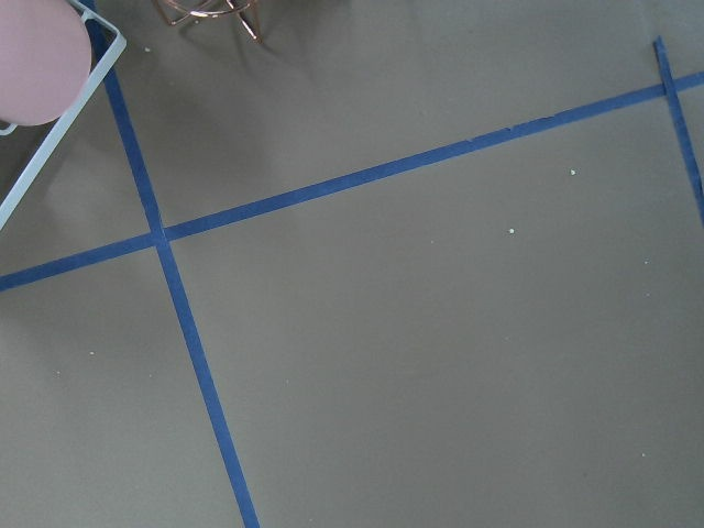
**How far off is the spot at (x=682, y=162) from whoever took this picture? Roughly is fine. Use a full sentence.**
The spot at (x=682, y=162) lies at roughly 39 centimeters from the camera.

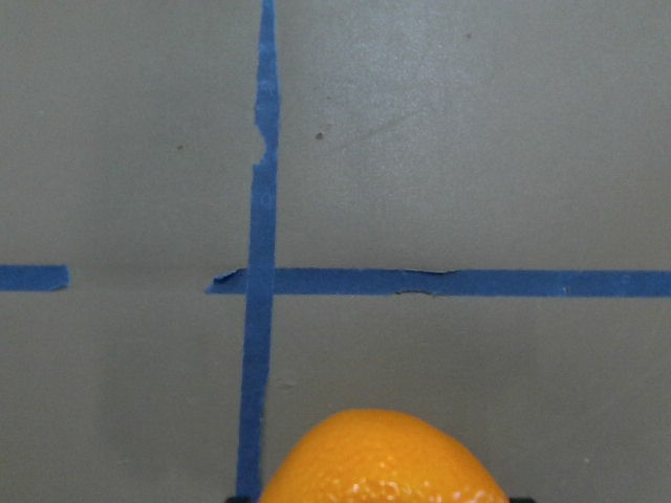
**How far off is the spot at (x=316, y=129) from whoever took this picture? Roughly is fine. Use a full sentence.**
The spot at (x=316, y=129) lies at roughly 19 centimeters from the camera.

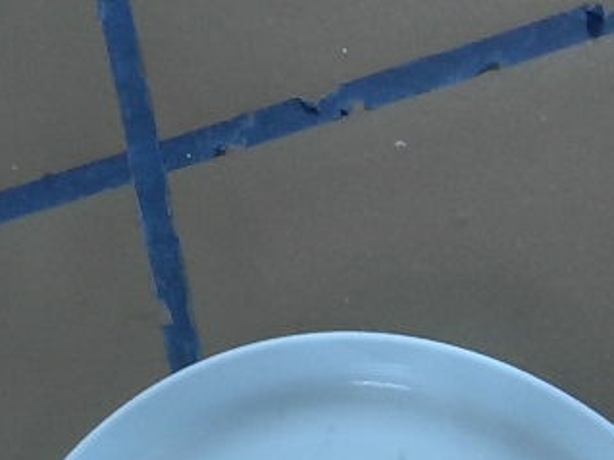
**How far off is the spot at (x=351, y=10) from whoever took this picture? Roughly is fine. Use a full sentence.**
The spot at (x=351, y=10) lies at roughly 25 centimeters from the camera.

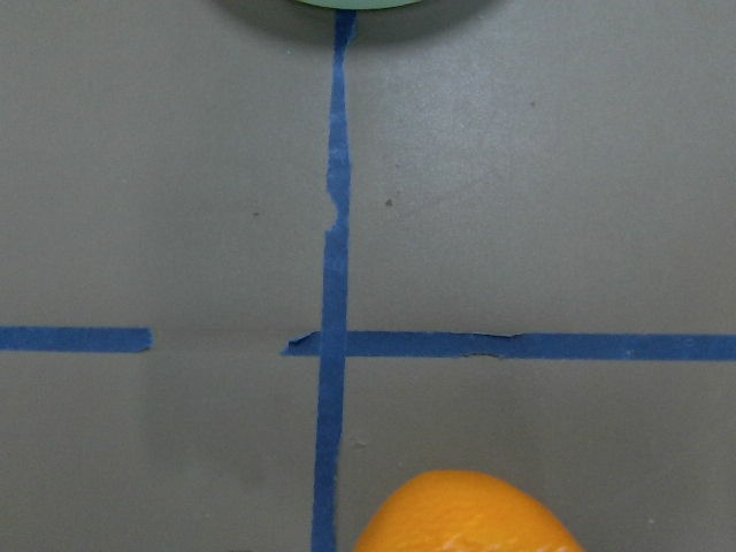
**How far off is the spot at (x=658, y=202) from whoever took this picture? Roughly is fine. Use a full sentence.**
The spot at (x=658, y=202) lies at roughly 21 centimeters from the camera.

